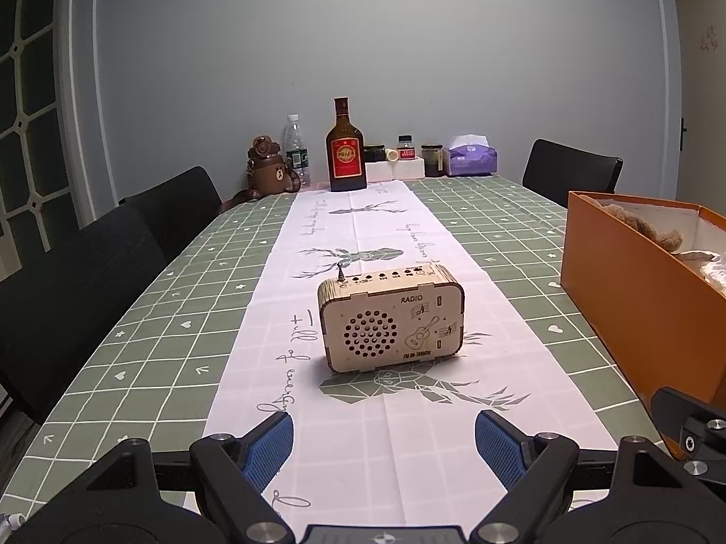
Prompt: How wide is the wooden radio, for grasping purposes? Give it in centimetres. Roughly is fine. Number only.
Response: 8

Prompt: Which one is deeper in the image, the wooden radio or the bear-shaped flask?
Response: bear-shaped flask

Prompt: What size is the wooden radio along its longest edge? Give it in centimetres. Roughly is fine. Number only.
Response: 11

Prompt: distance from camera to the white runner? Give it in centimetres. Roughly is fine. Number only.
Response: 69

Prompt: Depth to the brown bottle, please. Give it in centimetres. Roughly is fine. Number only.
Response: 94

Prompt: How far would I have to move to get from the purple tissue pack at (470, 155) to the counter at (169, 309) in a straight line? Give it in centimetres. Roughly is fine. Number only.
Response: 93

